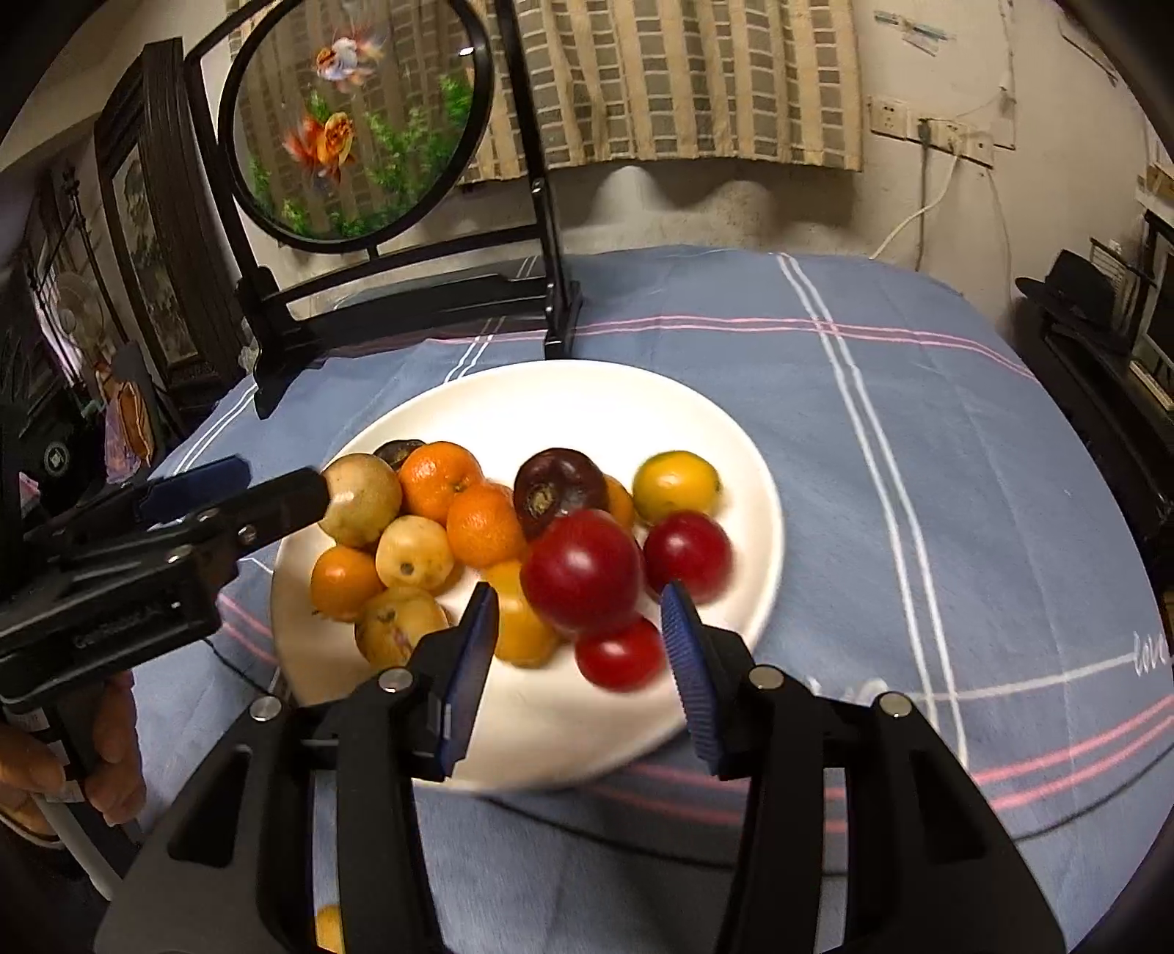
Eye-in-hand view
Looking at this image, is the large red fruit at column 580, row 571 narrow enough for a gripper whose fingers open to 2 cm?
nope
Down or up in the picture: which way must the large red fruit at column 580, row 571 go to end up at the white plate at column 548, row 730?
down
